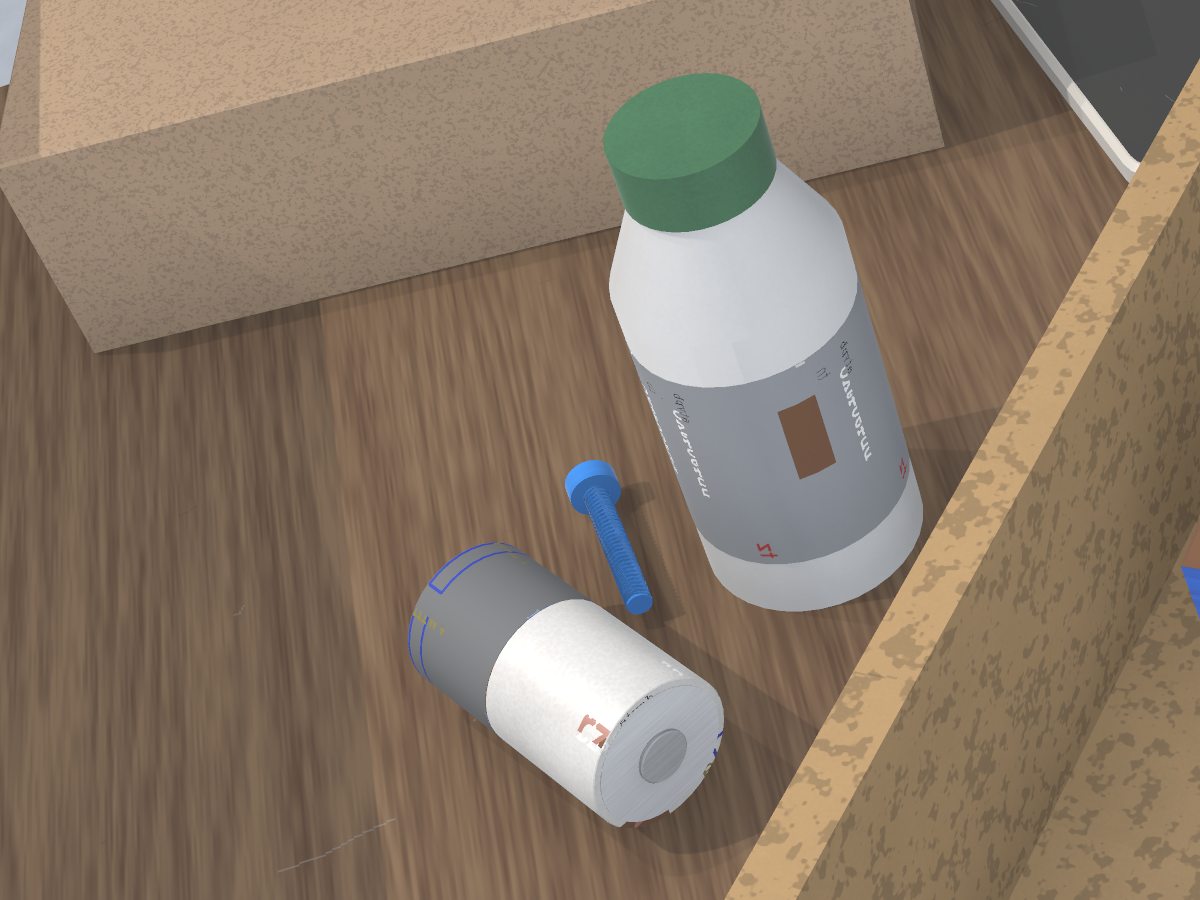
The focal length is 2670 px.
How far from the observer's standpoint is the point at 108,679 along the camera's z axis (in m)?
0.596

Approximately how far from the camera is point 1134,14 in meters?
0.645

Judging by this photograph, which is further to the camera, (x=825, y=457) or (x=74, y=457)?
(x=74, y=457)

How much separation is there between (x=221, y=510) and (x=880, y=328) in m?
0.159

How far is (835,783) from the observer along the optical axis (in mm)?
423

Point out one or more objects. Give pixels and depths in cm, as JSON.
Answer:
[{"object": "bolt", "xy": [599, 502], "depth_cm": 57.9}]

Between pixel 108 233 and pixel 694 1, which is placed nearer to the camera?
pixel 694 1

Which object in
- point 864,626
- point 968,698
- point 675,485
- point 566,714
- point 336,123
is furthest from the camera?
point 336,123

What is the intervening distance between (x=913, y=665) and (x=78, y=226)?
29.3cm

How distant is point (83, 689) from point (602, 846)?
0.453ft

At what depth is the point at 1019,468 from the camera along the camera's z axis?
0.460 meters

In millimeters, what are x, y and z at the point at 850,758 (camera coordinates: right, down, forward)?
(40, 49, 426)

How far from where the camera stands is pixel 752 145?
1.595 feet

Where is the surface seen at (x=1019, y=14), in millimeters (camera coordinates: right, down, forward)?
(103, -107, 658)

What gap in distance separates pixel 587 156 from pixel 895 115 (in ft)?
0.243

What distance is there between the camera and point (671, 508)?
58.4 centimetres

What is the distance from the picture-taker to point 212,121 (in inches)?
24.79

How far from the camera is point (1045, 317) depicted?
1.945 ft
